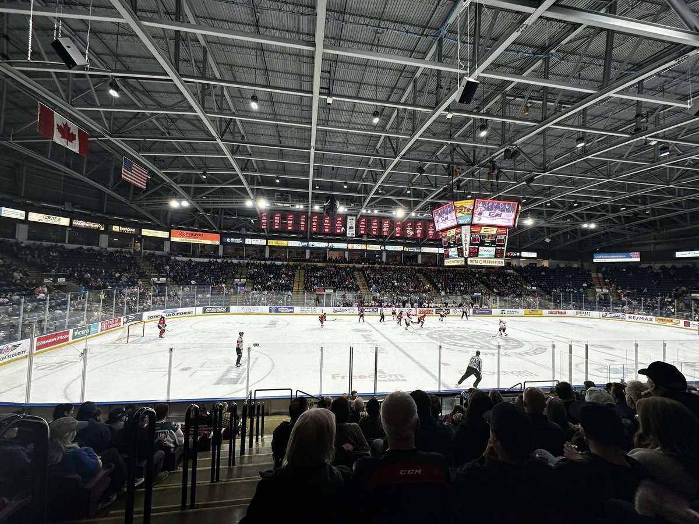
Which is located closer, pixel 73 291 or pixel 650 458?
pixel 650 458

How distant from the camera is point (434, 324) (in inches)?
990

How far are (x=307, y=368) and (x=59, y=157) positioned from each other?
2191 centimetres

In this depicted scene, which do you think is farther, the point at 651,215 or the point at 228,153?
the point at 651,215

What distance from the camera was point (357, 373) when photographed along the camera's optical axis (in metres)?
10.6

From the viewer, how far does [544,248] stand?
46.4 meters

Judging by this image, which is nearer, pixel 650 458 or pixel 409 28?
pixel 650 458

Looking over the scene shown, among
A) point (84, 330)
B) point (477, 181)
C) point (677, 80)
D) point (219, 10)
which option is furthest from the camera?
point (477, 181)

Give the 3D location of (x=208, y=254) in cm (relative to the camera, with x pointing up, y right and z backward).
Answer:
(89, -1735, -3697)

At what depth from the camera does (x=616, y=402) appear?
197 inches

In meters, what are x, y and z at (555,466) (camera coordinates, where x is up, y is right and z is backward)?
(-1.27, 1.27, -1.86)

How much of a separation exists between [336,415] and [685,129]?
2336 centimetres

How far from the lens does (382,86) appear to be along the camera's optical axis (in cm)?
1341

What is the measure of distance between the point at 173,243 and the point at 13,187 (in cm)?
1627

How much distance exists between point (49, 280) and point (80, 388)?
1454 cm

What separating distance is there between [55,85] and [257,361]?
16126mm

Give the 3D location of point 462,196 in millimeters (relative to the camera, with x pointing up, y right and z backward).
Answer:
(6482, 11149, -29766)

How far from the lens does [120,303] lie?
17.2 meters

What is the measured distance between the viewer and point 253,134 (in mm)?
18766

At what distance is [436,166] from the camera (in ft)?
73.3

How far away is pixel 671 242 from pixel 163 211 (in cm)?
6071

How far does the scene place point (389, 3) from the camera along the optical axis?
30.0 feet

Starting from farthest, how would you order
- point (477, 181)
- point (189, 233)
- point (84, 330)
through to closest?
point (189, 233), point (477, 181), point (84, 330)
